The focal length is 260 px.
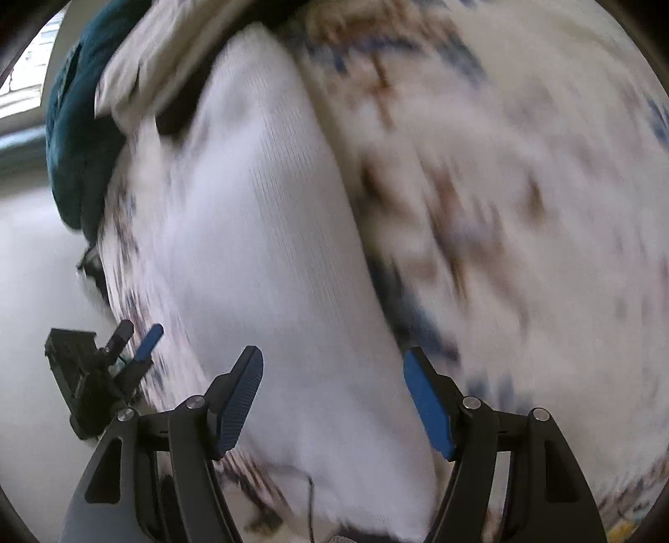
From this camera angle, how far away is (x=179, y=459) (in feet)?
0.152

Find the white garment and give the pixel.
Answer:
(259, 234)

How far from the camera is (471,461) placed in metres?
0.048

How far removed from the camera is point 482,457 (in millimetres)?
49

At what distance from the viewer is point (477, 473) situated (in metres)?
0.044
